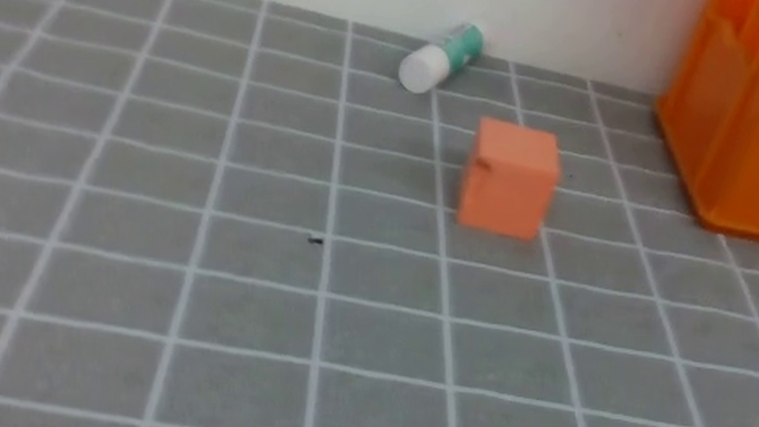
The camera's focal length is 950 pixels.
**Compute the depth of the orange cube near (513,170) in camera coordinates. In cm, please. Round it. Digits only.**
42

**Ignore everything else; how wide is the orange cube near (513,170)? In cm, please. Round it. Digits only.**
4

